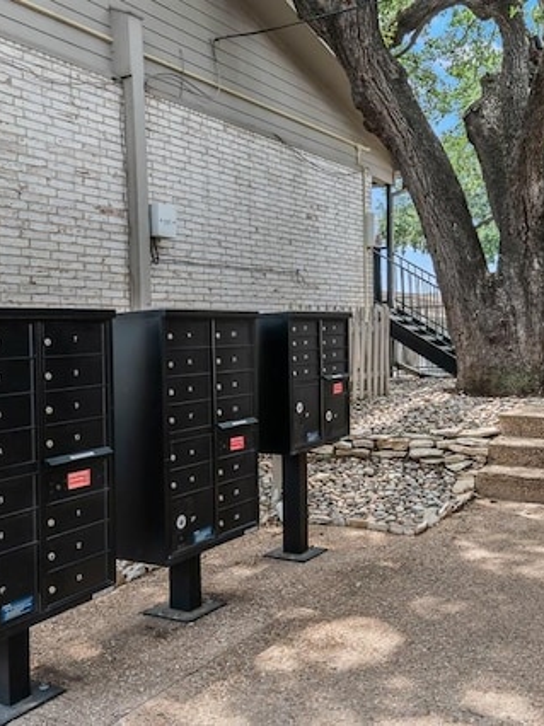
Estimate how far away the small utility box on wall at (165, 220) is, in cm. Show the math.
Opposite edges: (162, 202), (162, 239)
True size ≈ 36.7 cm
Size in pixels = 239 - 202 = 37 px
Focal length ≈ 770 px
Depth = focal length · true size / size in pixels = 770 · 36.7 / 37 = 763.8 cm
